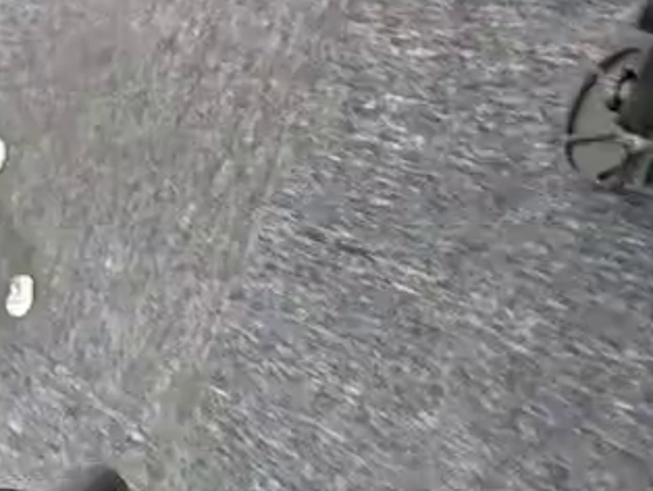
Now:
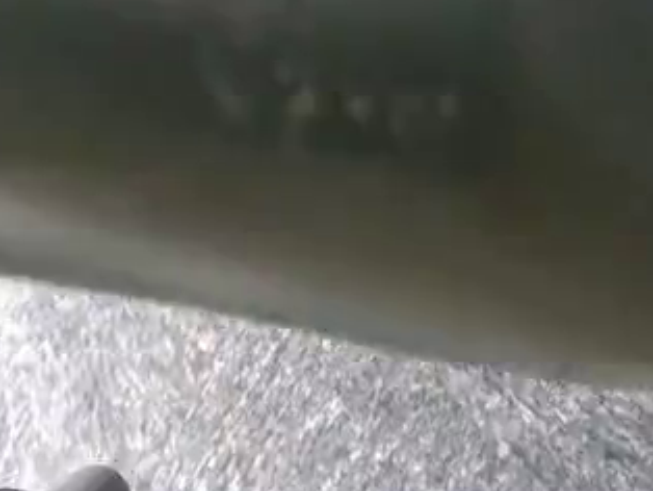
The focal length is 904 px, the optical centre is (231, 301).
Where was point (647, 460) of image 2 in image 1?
out of view
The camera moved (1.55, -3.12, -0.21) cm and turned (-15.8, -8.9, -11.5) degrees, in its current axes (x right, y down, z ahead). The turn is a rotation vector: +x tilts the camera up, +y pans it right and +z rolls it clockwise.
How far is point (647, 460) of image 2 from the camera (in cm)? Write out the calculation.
In image 1: out of view, so can't triangulate
Estimated depth ~ 57.5 cm
